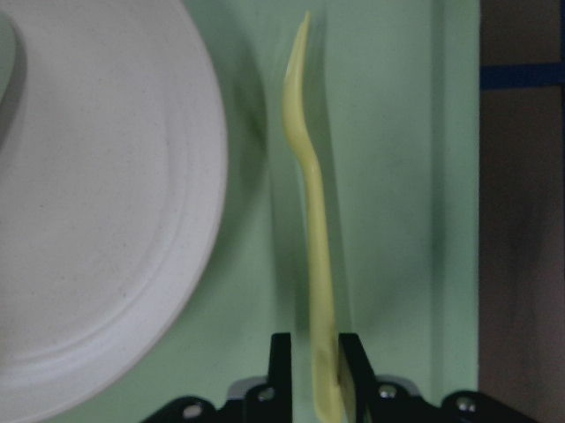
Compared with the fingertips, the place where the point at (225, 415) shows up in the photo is lower.
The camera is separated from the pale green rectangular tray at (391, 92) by 17.5 centimetres.
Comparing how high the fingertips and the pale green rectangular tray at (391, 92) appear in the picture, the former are lower.
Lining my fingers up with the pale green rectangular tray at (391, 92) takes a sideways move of 3.4 centimetres to the right.
